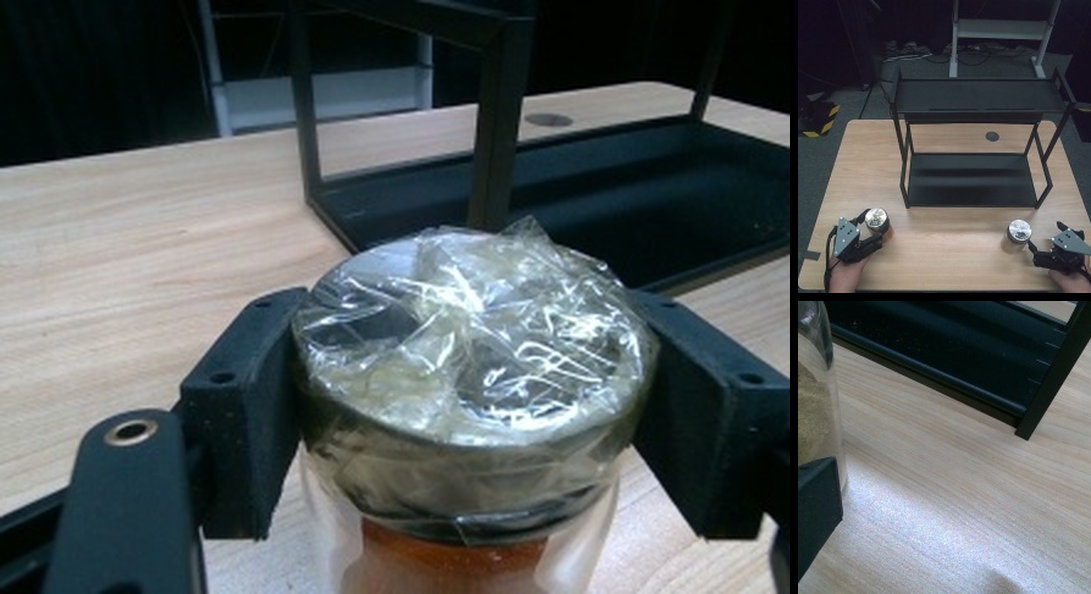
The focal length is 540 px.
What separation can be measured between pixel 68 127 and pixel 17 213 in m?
1.845

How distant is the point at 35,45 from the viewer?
5.568 feet

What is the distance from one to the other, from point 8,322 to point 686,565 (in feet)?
0.815

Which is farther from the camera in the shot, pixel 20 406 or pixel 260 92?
pixel 260 92

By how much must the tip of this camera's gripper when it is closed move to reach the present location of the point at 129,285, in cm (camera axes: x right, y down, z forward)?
(-12.9, -1.3, 12.6)

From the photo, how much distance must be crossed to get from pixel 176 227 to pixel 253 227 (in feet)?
0.138

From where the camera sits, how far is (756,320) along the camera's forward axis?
0.682 ft

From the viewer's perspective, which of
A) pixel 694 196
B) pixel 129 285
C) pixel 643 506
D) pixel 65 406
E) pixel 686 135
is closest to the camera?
pixel 643 506

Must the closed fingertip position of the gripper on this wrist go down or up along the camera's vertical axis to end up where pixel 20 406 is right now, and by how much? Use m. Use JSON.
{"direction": "down", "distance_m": 0.028}

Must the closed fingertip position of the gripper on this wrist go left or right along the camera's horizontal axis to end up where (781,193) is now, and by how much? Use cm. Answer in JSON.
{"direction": "right", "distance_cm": 21.5}

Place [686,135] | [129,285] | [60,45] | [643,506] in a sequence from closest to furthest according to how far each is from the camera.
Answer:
1. [643,506]
2. [129,285]
3. [686,135]
4. [60,45]

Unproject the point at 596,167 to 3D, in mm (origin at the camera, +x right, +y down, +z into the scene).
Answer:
(132, -85, 348)

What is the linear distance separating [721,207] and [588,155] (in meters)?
0.103

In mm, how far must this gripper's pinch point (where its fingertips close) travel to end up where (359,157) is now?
285

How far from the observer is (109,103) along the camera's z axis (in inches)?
71.13

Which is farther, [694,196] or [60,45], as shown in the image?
[60,45]

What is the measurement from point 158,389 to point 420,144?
281mm

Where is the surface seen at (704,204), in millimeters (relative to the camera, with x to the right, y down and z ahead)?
(175, -52, 298)

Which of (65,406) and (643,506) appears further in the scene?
(65,406)

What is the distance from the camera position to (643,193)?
1.016 ft

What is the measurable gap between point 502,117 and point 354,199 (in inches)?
6.33

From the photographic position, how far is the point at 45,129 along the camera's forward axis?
181.6cm

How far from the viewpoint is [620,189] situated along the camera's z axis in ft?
1.032

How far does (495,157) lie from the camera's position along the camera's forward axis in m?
0.156

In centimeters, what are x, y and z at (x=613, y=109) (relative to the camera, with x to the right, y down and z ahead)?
(20.6, -17.6, 50.0)

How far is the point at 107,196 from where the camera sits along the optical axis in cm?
32.6

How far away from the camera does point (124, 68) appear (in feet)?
5.760
